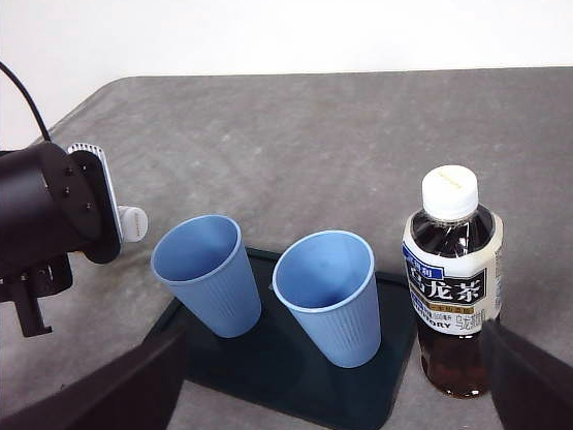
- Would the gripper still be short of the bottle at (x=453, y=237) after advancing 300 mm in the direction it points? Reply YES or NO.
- NO
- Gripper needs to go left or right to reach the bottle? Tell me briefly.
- Right.
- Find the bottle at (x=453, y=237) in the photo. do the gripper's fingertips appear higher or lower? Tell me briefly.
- The gripper's fingertips are lower in the photo.
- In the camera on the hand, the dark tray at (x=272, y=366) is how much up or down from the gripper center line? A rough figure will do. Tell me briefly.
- About 206 mm down.
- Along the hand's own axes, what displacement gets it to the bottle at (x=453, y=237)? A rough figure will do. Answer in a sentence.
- You'd move 68 mm right, 31 mm down and 141 mm forward.
